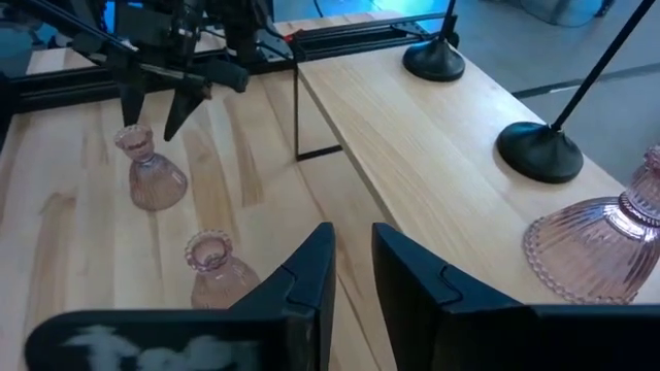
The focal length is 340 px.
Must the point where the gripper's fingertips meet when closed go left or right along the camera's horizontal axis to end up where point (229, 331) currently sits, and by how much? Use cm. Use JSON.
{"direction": "left", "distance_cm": 2.0}

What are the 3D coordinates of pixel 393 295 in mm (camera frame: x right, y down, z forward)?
(16, 28, 85)

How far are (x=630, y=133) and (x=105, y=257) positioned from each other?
255.4 centimetres

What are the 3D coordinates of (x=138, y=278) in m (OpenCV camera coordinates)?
(-0.198, 0.098, 0.347)

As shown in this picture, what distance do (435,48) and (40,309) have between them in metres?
0.479

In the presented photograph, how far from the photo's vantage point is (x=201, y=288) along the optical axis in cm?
30.0

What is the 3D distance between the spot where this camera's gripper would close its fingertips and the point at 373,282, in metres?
0.269

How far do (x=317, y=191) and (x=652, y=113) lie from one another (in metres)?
2.610

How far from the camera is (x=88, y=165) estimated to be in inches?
17.42

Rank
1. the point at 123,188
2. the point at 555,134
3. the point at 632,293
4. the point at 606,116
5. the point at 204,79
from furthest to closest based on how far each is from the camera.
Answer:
the point at 606,116
the point at 123,188
the point at 204,79
the point at 555,134
the point at 632,293

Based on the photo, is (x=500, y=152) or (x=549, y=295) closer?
(x=549, y=295)

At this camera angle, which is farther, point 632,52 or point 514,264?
point 632,52

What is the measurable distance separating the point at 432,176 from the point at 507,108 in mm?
136

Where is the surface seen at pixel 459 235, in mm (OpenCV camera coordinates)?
(91, 35, 234)

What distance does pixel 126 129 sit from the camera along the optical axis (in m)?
0.360

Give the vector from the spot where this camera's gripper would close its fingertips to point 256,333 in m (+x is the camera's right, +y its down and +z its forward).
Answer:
(-0.018, -0.004, -0.076)

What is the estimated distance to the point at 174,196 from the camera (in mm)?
411

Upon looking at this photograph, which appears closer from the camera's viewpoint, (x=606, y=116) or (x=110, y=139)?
(x=110, y=139)

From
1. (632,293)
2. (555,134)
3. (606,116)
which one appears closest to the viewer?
(632,293)

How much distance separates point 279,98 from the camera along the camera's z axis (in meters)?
0.560

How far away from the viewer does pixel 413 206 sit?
9.75 inches

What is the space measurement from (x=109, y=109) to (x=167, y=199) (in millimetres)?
227

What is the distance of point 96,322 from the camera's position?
0.033 m

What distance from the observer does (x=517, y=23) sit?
279.7cm

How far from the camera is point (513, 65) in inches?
92.17

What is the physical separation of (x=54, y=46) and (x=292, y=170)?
0.530 metres

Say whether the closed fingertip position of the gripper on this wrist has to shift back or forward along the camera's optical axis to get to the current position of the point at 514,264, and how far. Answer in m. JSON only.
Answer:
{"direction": "forward", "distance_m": 0.112}
